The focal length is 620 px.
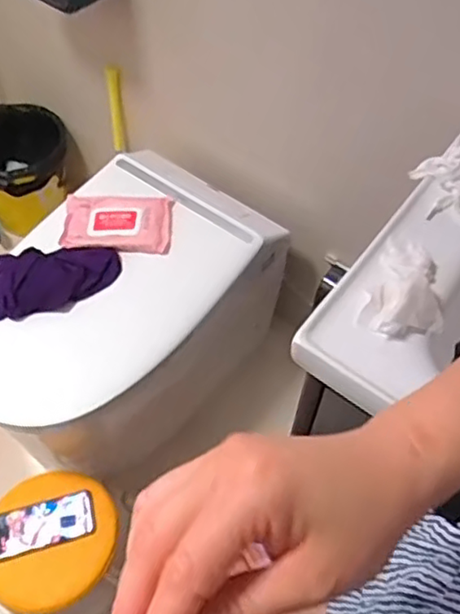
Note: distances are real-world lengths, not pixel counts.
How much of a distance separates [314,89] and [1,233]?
3.388ft

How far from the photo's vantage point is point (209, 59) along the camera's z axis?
1257mm

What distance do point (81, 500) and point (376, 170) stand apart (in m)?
1.011

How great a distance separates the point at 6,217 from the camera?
1855mm

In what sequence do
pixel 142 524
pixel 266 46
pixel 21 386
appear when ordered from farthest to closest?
pixel 266 46 > pixel 21 386 > pixel 142 524

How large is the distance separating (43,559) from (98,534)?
9.6cm

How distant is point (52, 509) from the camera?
46.14 inches

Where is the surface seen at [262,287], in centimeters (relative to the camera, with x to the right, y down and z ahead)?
(7.7, -4.7, 145.5)

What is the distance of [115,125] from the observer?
1.530m

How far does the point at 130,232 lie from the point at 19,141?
849mm

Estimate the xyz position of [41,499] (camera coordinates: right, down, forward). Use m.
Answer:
(-0.338, 0.343, 1.178)

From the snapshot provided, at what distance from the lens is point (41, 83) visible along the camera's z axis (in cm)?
164.3

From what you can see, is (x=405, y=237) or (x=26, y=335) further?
(x=26, y=335)

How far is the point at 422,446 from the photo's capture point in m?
0.279

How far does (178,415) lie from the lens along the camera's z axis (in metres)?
1.477

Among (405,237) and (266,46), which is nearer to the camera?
(405,237)

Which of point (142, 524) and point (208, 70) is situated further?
point (208, 70)

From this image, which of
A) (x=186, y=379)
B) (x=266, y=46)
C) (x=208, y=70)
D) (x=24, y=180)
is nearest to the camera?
(x=266, y=46)

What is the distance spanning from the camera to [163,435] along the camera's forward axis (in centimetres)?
145.5

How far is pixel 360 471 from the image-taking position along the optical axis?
267mm

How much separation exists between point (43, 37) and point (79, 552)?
1.152m

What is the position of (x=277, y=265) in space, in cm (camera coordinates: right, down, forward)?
(11.1, -9.8, 143.9)

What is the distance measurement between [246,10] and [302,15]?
11.0 centimetres
